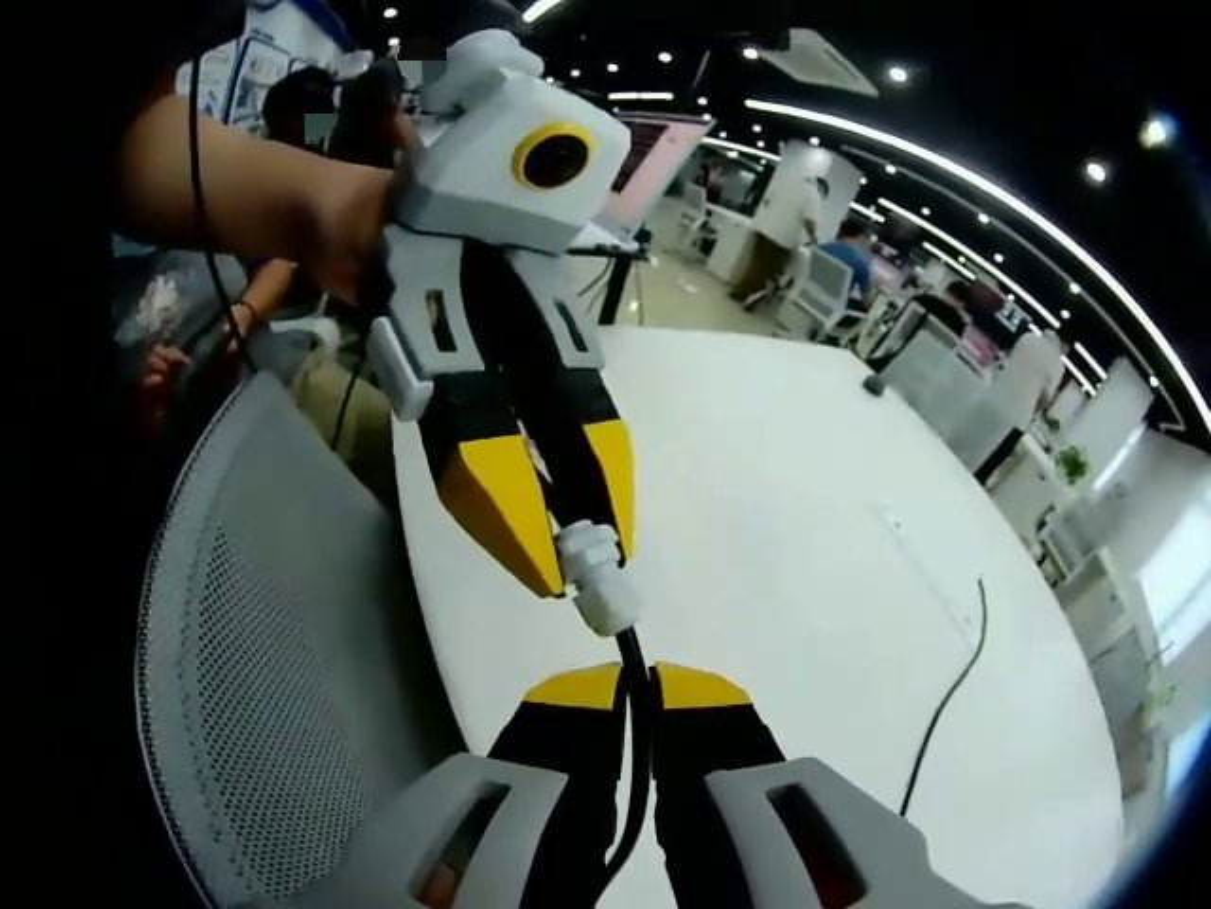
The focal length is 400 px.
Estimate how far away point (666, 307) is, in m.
2.875
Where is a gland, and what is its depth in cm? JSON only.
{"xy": [593, 574], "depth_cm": 11.0}
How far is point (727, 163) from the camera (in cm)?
436.3
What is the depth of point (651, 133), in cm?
49.9
